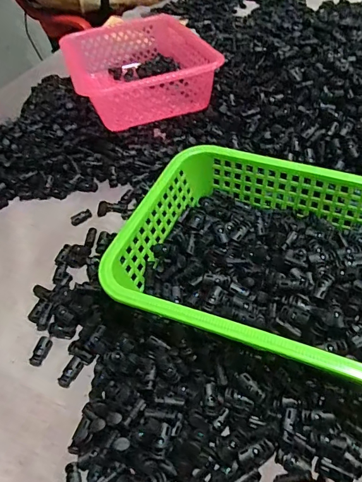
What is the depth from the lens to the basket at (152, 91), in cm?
67.5
